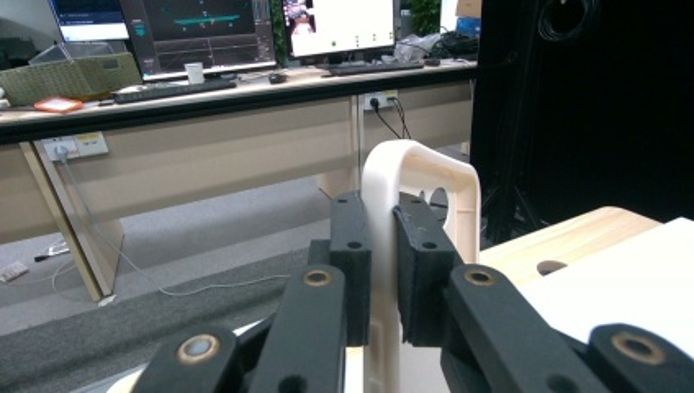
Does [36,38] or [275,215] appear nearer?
[275,215]

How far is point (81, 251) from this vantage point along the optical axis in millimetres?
1459

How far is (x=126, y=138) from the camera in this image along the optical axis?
137.2 cm

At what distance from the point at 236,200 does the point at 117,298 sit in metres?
0.96

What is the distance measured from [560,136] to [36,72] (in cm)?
193.2

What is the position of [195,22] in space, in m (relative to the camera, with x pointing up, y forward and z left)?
(0.802, 1.613, 0.692)

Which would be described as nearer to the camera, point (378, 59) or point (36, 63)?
point (36, 63)

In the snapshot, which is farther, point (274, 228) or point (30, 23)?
point (30, 23)

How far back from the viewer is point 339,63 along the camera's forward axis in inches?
75.27

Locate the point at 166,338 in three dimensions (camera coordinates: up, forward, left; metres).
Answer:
(-0.527, 1.322, 0.678)

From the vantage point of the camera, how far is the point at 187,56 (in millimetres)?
1667

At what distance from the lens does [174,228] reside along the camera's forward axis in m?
2.10

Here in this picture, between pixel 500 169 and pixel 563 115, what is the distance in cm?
30.3

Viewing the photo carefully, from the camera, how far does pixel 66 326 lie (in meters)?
1.41

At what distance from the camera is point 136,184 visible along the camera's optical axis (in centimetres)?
145.9

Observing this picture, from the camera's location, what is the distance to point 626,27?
1.03 meters

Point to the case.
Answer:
(410, 189)

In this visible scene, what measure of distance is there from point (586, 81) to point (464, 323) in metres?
1.39
